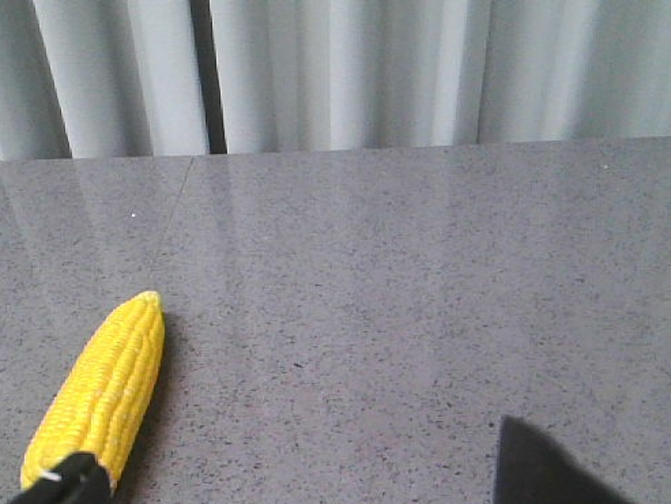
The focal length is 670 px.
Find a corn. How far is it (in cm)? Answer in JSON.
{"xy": [94, 416], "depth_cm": 34.2}
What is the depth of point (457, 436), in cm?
38.3
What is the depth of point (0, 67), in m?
0.70
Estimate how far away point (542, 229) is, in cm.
57.0
